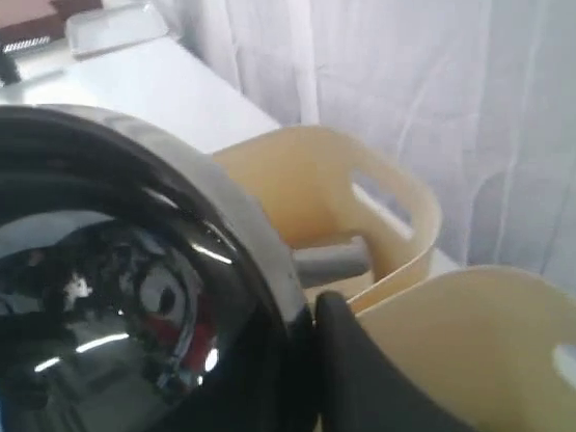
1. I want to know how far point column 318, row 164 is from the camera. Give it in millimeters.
429 millimeters from the camera.
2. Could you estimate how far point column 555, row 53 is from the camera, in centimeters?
36.8 centimeters from the camera.
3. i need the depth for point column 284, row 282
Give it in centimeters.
Its depth is about 10.3 centimeters.
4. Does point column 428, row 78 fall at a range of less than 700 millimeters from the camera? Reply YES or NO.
YES
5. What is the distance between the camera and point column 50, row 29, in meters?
About 1.061 meters from the camera.
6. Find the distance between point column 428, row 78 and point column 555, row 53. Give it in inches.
It comes to 5.3 inches.
